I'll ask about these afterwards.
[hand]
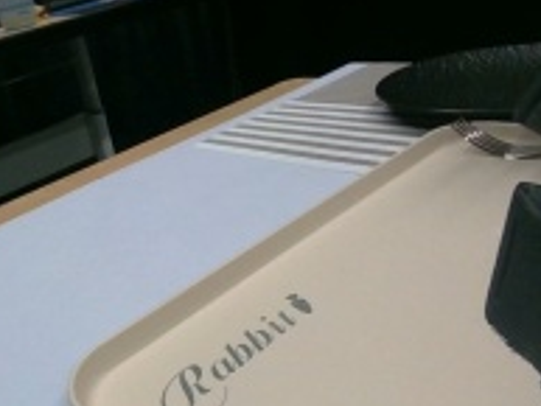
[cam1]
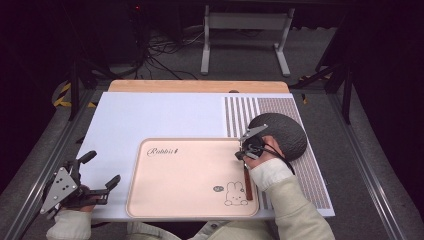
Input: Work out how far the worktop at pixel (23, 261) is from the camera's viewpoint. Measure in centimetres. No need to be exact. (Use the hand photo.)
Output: 41 cm.
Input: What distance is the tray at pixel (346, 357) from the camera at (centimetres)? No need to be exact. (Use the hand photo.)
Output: 28 cm.
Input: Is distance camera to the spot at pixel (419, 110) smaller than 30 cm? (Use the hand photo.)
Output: No.
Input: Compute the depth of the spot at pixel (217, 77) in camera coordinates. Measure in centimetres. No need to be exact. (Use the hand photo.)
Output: 241 cm.
